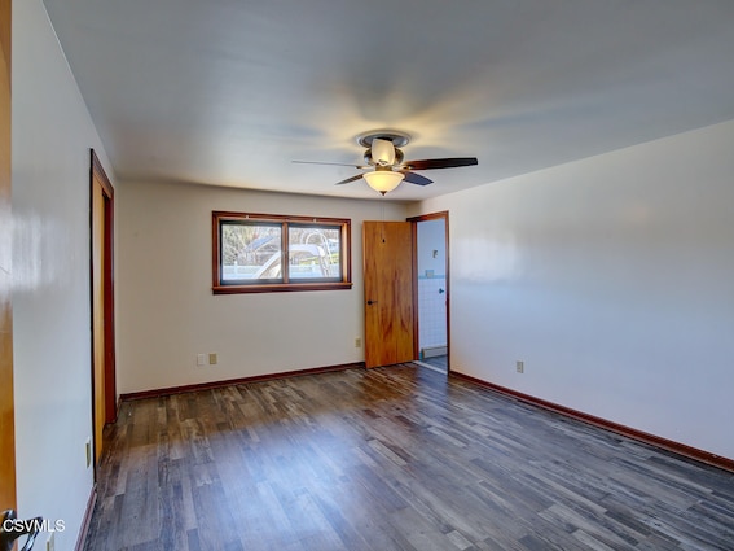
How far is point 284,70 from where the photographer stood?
6.22 feet

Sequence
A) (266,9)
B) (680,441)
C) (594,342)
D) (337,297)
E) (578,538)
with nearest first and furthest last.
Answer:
(266,9) → (578,538) → (680,441) → (594,342) → (337,297)

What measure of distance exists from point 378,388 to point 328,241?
2055 millimetres

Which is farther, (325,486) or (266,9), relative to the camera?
(325,486)

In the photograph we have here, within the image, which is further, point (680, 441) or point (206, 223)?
point (206, 223)

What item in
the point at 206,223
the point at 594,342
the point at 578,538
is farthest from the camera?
the point at 206,223

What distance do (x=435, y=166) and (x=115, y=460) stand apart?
3.11 metres

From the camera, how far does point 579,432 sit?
3298mm

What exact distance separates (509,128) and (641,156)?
126 centimetres

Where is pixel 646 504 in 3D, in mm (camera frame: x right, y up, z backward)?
(1610, -1320, -2268)

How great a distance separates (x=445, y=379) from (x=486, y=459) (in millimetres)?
2095

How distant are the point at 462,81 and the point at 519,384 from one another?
3.24 meters

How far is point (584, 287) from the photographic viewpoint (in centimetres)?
356

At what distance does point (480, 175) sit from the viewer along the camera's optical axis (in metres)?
4.11

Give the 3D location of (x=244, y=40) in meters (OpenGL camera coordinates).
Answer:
(-0.52, 0.99, -1.66)

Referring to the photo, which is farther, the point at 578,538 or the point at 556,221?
the point at 556,221

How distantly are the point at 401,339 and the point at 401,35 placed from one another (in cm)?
452

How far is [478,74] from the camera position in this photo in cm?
196

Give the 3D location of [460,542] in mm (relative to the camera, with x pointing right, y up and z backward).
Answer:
(469, -1342, -1977)

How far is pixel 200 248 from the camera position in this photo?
447 centimetres

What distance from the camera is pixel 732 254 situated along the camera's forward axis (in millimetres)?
2676

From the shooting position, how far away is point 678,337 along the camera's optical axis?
116 inches

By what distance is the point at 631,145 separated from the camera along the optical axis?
3157mm
